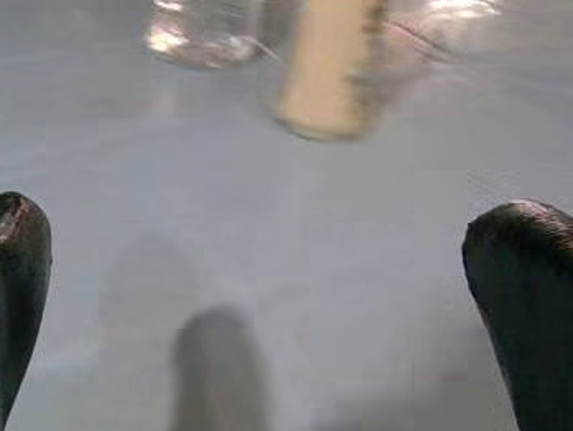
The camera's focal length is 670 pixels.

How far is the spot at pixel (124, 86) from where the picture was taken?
Depth: 12.6 in.

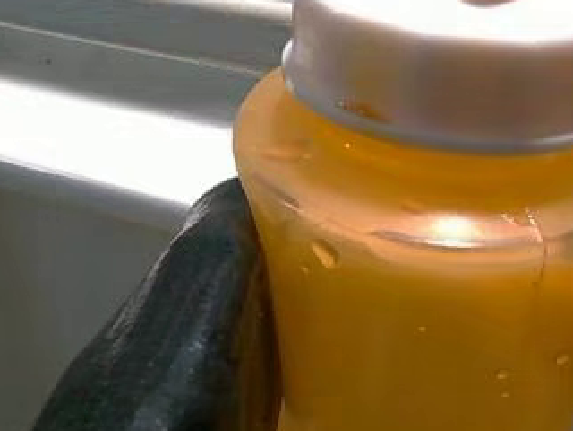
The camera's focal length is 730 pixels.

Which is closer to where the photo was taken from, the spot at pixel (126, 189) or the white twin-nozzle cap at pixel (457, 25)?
The white twin-nozzle cap at pixel (457, 25) is closer.

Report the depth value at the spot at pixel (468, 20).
The depth is 2.3 in.

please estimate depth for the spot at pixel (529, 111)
Roughly 2.4 in.

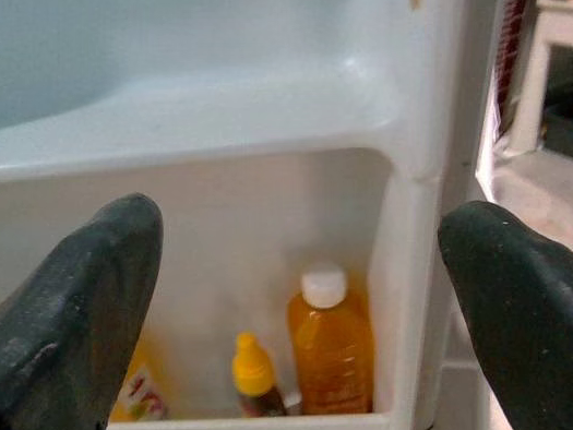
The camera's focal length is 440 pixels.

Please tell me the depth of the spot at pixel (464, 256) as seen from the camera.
About 3.7 in from the camera.

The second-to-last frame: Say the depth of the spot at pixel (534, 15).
It's roughly 2.3 in from the lens.

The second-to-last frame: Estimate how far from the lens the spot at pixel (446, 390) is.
The camera is 2.8 in from the spot at pixel (446, 390).

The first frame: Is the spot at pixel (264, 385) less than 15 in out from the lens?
yes

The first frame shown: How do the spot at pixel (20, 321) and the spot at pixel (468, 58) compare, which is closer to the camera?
The spot at pixel (20, 321) is nearer.

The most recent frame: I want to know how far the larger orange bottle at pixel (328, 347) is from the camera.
Looks like 12.6 in.

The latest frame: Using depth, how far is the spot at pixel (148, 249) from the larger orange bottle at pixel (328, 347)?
10.0 in

